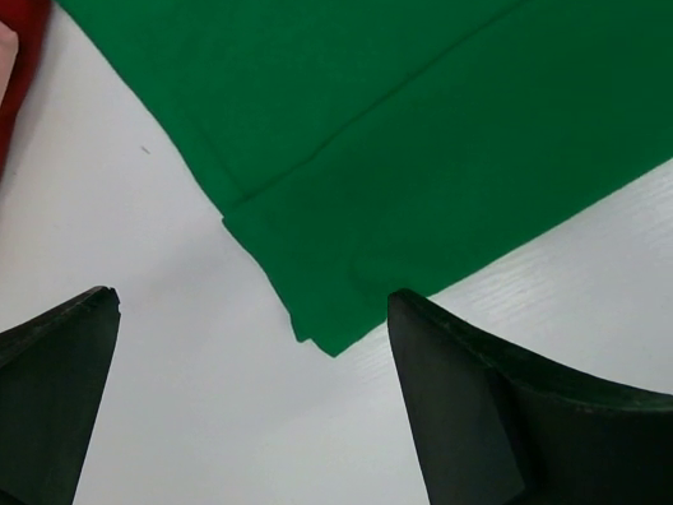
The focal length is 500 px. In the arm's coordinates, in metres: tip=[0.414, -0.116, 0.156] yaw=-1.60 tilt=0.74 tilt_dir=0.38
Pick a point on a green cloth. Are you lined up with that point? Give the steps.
Green cloth: pixel (394, 100)
Where the gripper would land if lowered straight down: (339, 217)
Offset right in the picture: about 0.026 m
Offset up in the picture: about 0.061 m
Picture right, in the arm's axes = (cos(yaw), sin(yaw)) = (cos(-1.60), sin(-1.60)) = (-0.029, -1.000)
Picture up, in the arm's axes = (-sin(yaw), cos(yaw)) = (1.000, -0.029)
Move = offset right * picture right + offset up * picture up = 0.026 * (-0.029, -1.000) + 0.061 * (1.000, -0.029) = (0.060, -0.028) m
Target = tip + move = (0.414, -0.116) + (0.060, -0.028) = (0.474, -0.144) m
Distance to move = sqrt(0.060^2 + (-0.028)^2) = 0.066 m
Lined up (within 0.02 m)? 0.066 >= 0.02, so no
